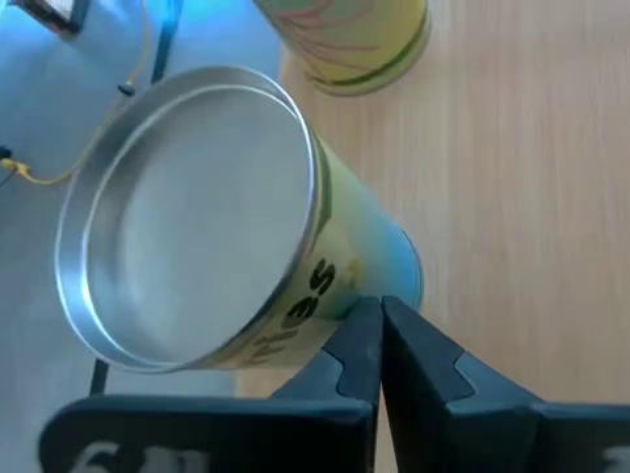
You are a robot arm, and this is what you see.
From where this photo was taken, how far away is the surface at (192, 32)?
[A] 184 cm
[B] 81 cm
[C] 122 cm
[A] 184 cm
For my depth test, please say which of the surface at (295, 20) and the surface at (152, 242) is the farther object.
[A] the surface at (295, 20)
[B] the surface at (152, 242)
[A] the surface at (295, 20)
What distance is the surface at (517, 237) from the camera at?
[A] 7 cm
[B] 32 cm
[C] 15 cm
[C] 15 cm
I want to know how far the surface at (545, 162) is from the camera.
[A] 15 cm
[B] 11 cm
[A] 15 cm
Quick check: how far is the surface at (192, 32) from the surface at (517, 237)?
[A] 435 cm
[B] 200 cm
[B] 200 cm
